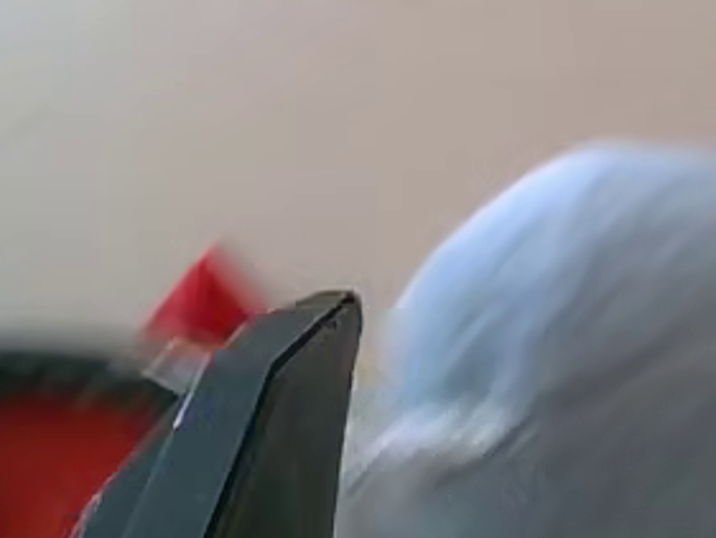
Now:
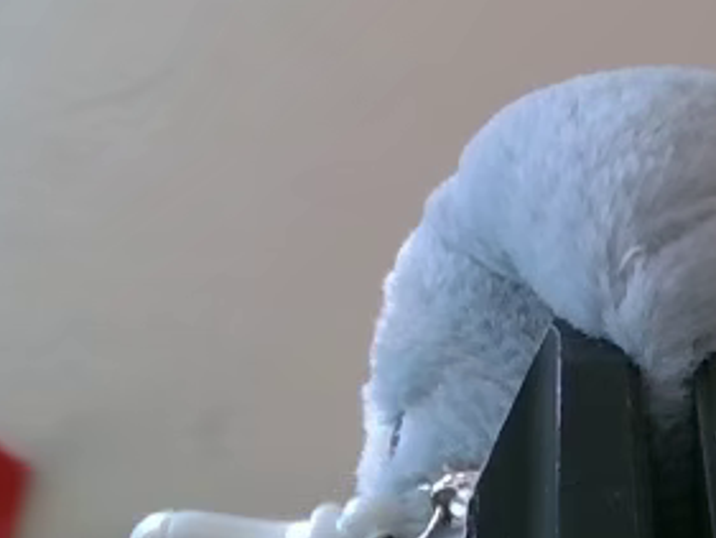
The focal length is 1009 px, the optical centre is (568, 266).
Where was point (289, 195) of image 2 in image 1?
[579, 148]
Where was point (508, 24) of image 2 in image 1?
out of view
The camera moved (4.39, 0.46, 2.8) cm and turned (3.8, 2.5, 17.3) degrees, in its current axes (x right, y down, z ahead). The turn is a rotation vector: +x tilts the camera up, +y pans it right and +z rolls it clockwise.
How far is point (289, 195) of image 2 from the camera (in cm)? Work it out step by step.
Match in image 1: (579, 148)
Lens distortion: small
Corrected for the turn = (579, 148) rotated by (-3.8, -2.5, -17.3) degrees = (510, 223)
Shift in x = 510 - 289 = 221 px
Pixels from centre = 510 - 568 = -58 px
Depth = (focal length * move right - pixels from centre * move ahead) / shift = (1009 * 4.39 - (-58) * 2.8) / 221 = (4429.51 - (-162.4)) / 221 = 4591.91 / 221 = 20.8 cm
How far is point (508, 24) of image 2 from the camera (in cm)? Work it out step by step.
Match in image 1: out of view, so can't triangulate
Estimated depth ≈ 21.3 cm
